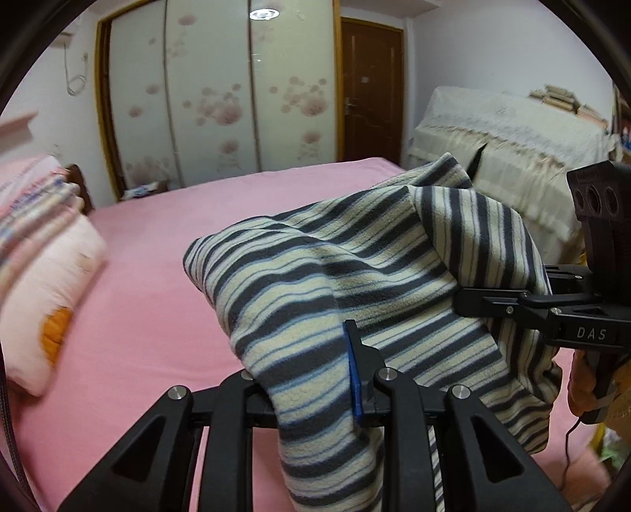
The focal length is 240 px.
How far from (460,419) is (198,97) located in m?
2.182

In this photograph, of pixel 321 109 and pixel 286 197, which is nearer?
pixel 286 197

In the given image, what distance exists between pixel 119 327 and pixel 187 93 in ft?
6.120

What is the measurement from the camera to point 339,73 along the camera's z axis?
5.122 ft

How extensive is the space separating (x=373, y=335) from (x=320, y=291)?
0.057 m

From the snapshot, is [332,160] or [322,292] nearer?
[322,292]

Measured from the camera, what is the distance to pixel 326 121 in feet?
6.061

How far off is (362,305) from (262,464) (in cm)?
28.7

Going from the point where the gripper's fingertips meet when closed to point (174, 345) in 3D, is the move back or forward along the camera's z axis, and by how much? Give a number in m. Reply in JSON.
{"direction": "forward", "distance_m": 0.282}

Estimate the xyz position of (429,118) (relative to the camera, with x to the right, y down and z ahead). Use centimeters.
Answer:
(94.5, -122.1, 156.0)

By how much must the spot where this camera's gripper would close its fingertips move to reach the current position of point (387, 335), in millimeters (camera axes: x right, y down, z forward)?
(44, 6, 6)

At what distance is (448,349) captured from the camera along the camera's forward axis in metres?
0.130

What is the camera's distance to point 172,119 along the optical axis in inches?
57.48

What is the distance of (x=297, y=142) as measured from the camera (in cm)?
189.9

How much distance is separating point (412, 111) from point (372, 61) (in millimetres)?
769

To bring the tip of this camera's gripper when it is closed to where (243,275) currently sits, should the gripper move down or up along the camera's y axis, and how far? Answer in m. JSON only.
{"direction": "up", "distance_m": 0.031}

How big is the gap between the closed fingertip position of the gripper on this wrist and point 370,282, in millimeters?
45

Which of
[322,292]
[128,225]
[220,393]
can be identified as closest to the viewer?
[220,393]

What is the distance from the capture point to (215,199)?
42.23 inches

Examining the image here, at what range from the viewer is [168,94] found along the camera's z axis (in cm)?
131.4

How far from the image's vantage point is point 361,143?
2.643 meters

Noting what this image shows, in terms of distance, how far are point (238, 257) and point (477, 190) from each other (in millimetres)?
1590

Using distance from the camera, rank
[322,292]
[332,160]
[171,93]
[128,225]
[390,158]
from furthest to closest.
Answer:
1. [390,158]
2. [332,160]
3. [171,93]
4. [128,225]
5. [322,292]

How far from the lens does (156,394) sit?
0.322 metres

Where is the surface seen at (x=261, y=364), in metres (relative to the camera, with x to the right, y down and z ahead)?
(-0.017, 0.032, 0.075)

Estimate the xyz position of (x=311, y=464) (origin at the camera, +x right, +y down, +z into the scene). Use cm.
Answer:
(-0.1, 6.5, 6.0)

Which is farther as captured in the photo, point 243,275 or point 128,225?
point 128,225
